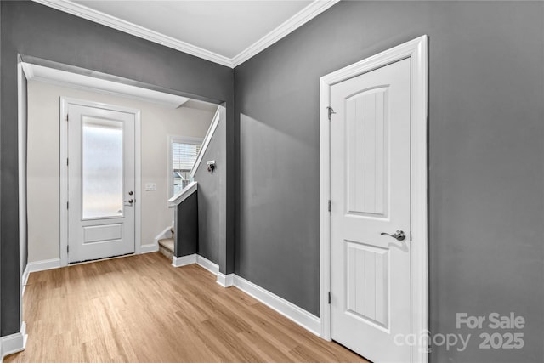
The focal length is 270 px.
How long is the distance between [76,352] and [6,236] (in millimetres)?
1012

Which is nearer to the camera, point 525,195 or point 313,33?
point 525,195

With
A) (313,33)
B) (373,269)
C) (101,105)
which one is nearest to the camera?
(373,269)

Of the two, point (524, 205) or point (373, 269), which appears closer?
point (524, 205)

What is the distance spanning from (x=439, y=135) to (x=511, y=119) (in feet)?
1.02

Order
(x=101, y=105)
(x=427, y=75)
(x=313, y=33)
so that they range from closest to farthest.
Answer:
(x=427, y=75) → (x=313, y=33) → (x=101, y=105)

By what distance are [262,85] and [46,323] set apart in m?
3.04

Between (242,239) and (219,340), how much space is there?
3.90 feet

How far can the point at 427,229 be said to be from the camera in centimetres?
158

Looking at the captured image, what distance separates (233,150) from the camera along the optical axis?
328 centimetres

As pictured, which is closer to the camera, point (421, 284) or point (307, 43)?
point (421, 284)

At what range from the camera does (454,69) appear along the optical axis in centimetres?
147

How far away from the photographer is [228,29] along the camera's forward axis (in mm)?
2598

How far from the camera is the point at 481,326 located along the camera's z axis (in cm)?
140

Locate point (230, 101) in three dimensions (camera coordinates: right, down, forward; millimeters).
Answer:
(-505, -979, 3266)

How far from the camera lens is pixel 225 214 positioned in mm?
3232

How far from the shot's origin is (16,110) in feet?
6.65

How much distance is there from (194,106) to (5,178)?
364cm

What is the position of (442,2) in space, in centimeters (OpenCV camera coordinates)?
(97, -102, 152)

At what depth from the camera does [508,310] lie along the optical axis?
1314 millimetres

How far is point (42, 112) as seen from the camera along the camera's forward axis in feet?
12.4

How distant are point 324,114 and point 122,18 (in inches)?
79.8

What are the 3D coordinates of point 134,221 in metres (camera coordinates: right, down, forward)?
(-2.33, 0.68, 4.53)
